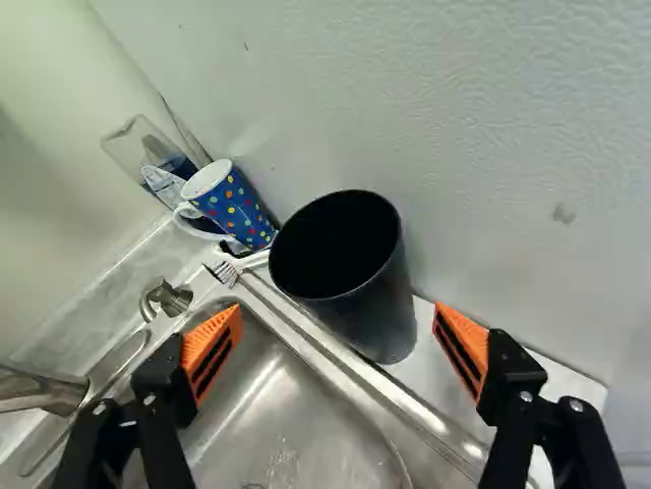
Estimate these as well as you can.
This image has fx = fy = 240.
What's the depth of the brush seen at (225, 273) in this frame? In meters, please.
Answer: It's 0.389 metres away.
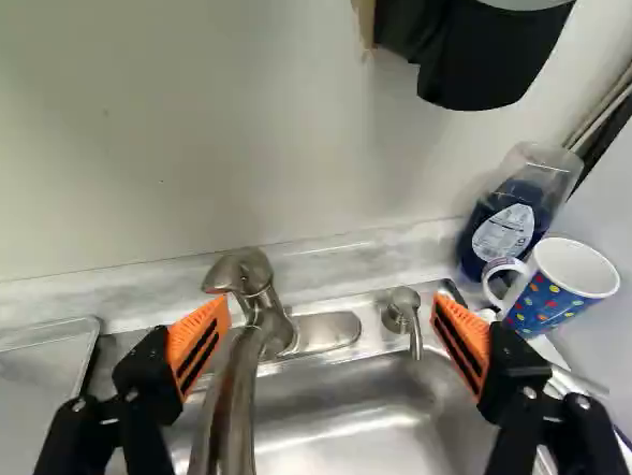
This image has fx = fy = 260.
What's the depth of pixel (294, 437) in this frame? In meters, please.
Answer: It's 0.456 metres away.
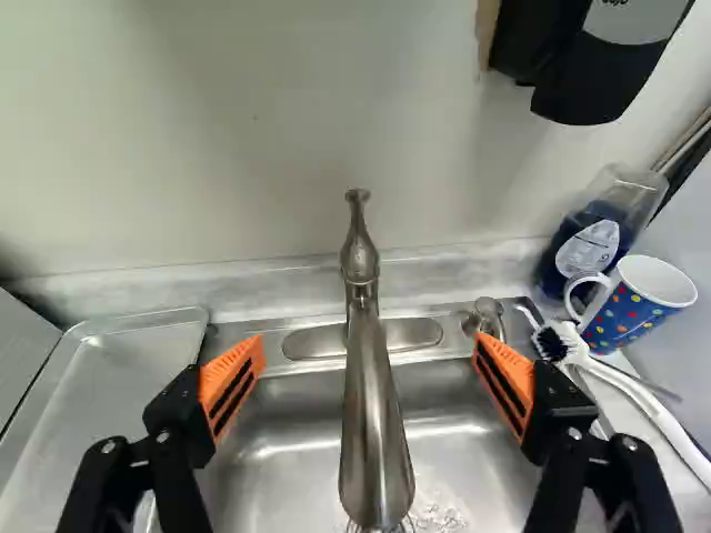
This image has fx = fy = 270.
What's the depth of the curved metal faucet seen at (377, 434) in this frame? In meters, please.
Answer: It's 0.169 metres away.
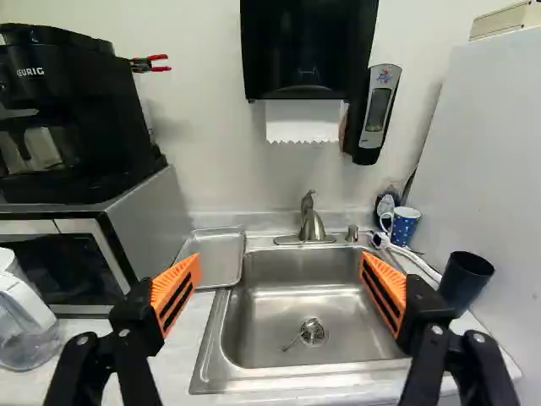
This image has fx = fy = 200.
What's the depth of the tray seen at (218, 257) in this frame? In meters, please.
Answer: It's 0.740 metres away.
